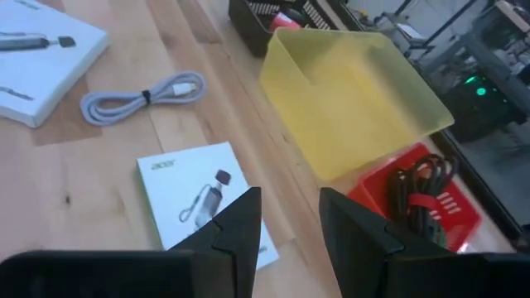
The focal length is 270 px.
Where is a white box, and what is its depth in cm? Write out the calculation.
Pixel: (177, 173)
Opposite edges: (151, 204), (243, 176)
Span in the image = √((243 − 151)² + (204 − 176)²) = 96 px
True span ≈ 8.1 cm
Depth = focal length × true span / span in the image = 270 × 8.1 / 96 = 22.8 cm
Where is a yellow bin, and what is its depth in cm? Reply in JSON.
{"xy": [359, 107], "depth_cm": 42.8}
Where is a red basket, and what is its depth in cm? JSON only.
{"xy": [457, 215], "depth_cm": 32.5}
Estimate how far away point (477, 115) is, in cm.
231.7
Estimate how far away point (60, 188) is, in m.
0.20
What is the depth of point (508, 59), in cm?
241.6
